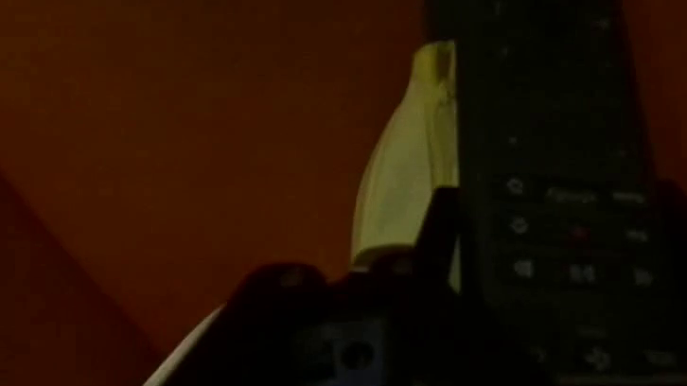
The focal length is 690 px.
range to the black remote near [542, 78]: 15 centimeters.
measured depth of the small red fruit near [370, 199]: Small red fruit not found.
depth at the surface at [382, 336]: 12 centimeters.
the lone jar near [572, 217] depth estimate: No lone jar in this image.
